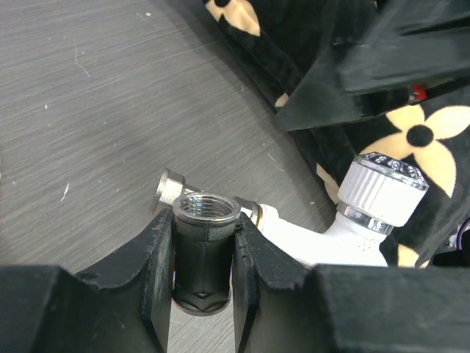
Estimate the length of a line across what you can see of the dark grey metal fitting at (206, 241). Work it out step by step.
Physical span ≈ 4.9 cm
Opposite edges: (206, 193), (206, 315)
Span in pixels = 315 − 193 = 122 px
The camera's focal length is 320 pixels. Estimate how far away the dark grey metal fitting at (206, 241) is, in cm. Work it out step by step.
Depth = focal length × physical span ÷ span in pixels = 320 × 4.9 ÷ 122 = 12.9 cm
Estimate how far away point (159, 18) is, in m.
0.557
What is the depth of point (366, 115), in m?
0.239
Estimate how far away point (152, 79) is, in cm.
49.5
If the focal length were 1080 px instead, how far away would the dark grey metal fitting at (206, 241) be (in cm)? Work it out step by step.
Depth = focal length × physical span ÷ span in pixels = 1080 × 4.9 ÷ 122 = 43.4 cm
